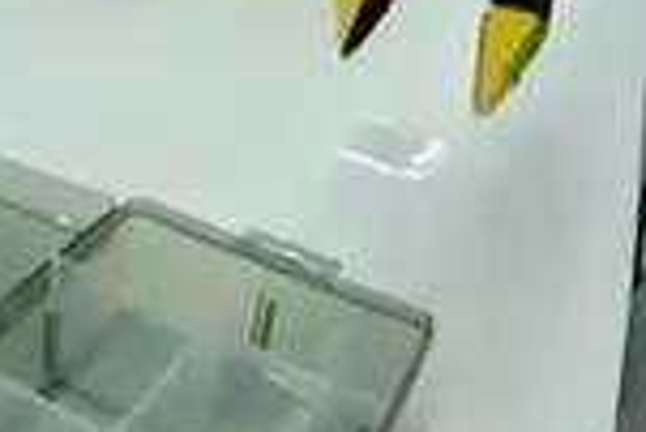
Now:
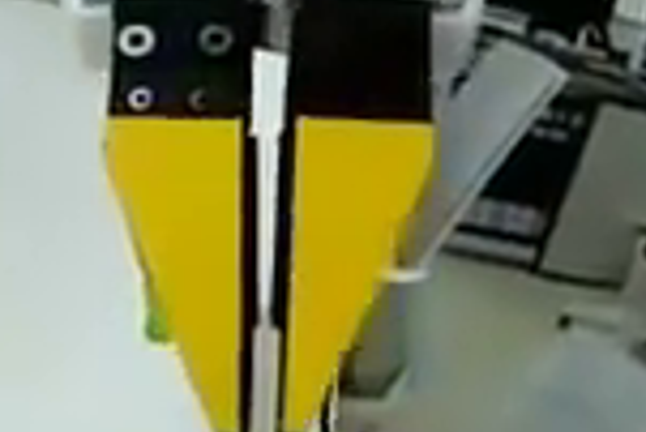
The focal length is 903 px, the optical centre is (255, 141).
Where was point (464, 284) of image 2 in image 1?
out of view
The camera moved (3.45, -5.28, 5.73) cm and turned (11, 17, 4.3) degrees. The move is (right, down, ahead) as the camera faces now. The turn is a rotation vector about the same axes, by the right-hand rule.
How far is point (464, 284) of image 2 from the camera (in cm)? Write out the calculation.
Same point in image 1: out of view, so can't triangulate
Estimated depth ≈ 275.8 cm
